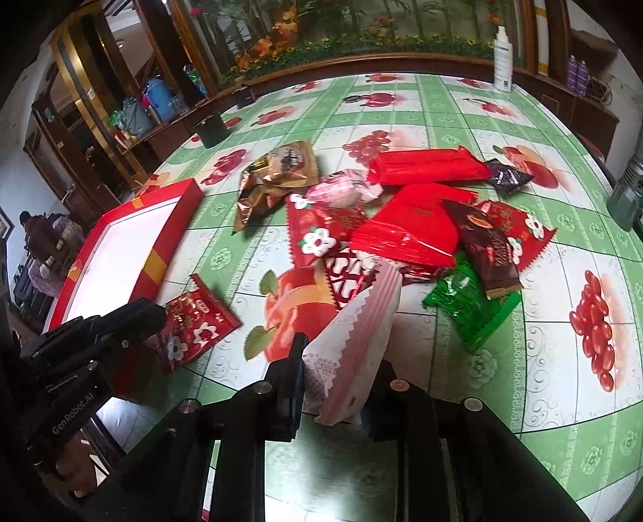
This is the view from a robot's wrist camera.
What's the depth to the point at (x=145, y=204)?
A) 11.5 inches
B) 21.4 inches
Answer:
A
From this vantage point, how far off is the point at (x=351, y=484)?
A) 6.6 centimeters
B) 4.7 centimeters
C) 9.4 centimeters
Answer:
C
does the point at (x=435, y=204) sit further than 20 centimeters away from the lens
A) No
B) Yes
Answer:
A
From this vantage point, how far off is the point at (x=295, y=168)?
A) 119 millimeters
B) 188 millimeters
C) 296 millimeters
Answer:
B
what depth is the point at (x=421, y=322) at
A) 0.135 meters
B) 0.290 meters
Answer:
A
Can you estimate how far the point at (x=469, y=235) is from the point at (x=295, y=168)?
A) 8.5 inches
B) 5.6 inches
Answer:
B
